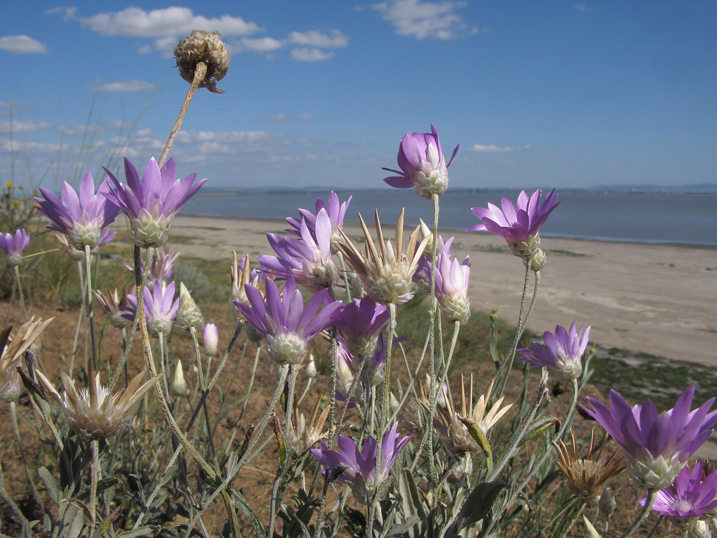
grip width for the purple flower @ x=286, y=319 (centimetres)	3.7
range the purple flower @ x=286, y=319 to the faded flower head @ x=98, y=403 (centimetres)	7.3
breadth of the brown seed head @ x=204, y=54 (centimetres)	2.3
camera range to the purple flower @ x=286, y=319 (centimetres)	22.9
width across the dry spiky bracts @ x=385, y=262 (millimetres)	39
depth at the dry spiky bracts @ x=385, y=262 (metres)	0.235
